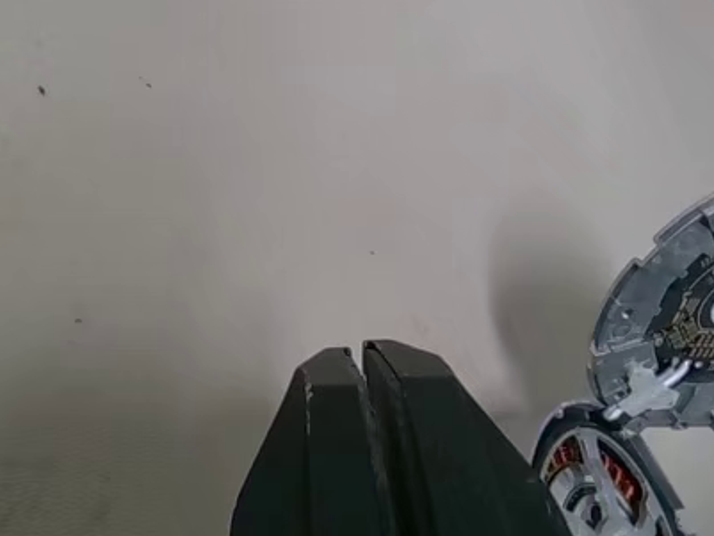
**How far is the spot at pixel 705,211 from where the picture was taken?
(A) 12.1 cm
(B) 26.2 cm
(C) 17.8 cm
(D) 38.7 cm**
C

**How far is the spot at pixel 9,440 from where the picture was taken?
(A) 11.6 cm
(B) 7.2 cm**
A

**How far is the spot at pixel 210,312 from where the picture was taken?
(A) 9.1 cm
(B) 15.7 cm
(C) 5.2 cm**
B

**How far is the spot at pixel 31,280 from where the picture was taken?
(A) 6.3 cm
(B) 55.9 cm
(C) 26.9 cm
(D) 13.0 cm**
D

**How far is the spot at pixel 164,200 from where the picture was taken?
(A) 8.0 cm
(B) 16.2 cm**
B

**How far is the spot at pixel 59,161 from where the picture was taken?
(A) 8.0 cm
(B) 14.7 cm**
B

